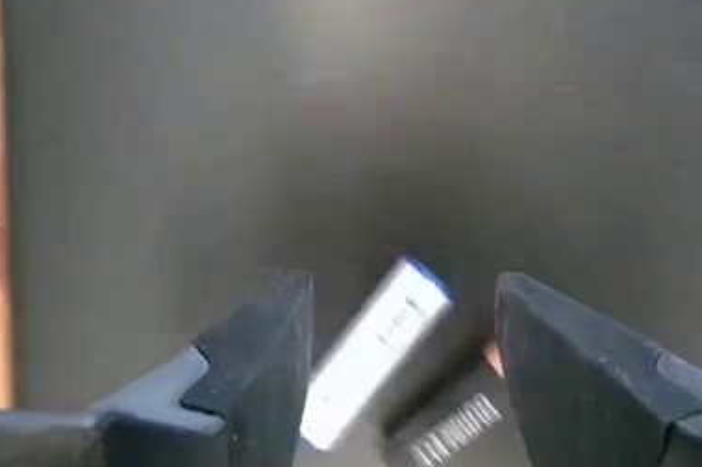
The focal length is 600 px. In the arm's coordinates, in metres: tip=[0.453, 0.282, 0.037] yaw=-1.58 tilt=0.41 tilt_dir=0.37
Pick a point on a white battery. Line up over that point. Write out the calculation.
White battery: pixel (406, 306)
Going straight down, the gripper lands at: (415, 286)
Offset right in the image ~ -0.002 m
Offset up in the image ~ -0.004 m
Image right, in the arm's axes = (cos(yaw), sin(yaw)) = (cos(-1.58), sin(-1.58)) = (-0.009, -1.000)
Image up, in the arm's axes = (-sin(yaw), cos(yaw)) = (1.000, -0.009)
Move = offset right * image right + offset up * image up = -0.002 * (-0.009, -1.000) + (-0.004) * (1.000, -0.009) = (-0.004, 0.002) m
Goal = tip + move = (0.453, 0.282) + (-0.004, 0.002) = (0.449, 0.284) m
Distance to move = sqrt((-0.004)**2 + 0.002**2) = 0.004 m
Already lined up (within 0.02 m)? 0.004 < 0.02, so yes
